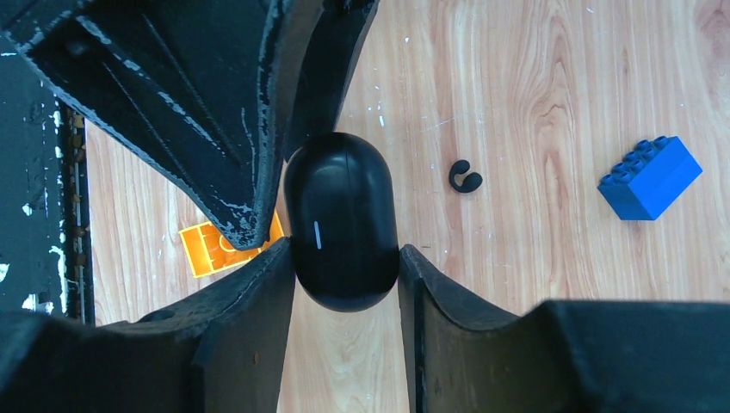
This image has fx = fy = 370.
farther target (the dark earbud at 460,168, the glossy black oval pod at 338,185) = The dark earbud.
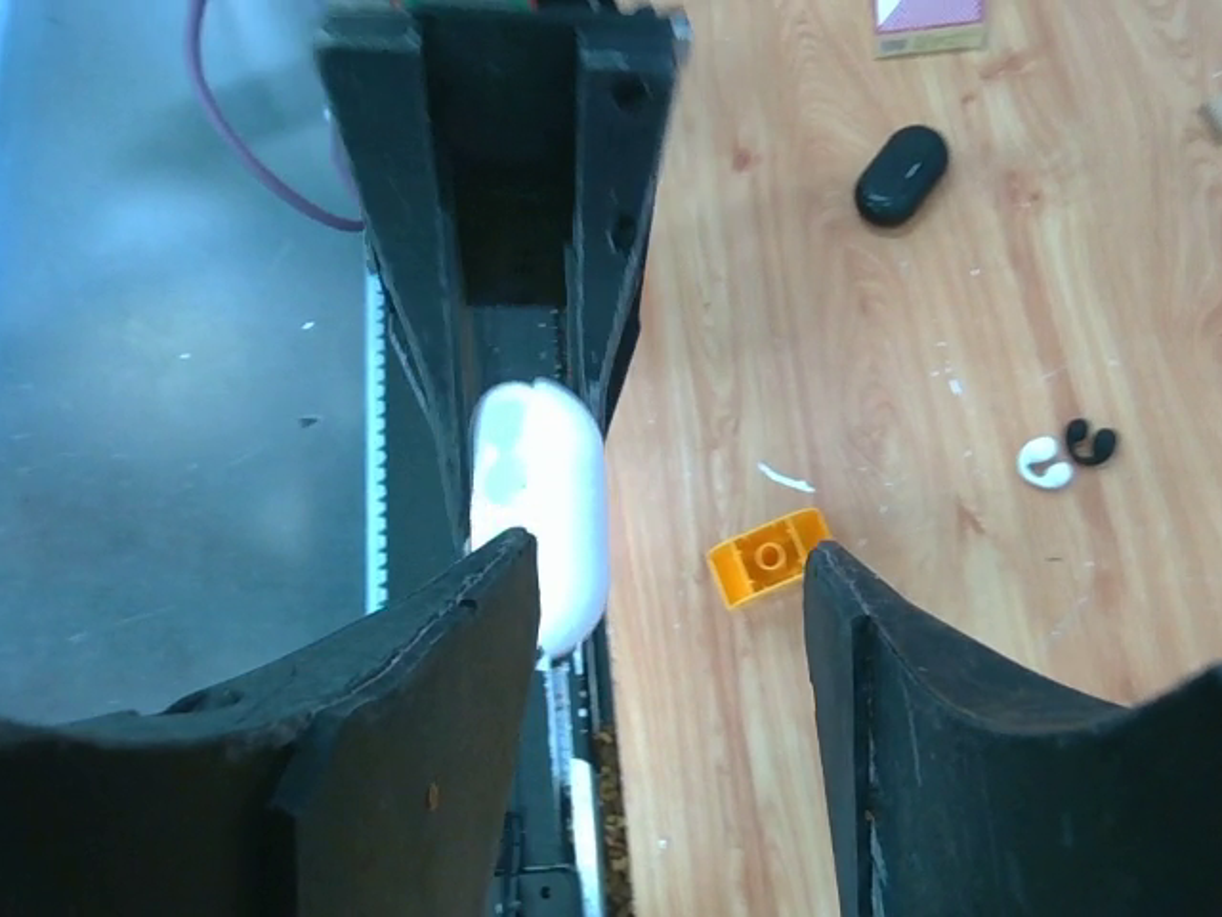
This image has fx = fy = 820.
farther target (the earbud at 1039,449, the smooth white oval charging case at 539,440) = The earbud.
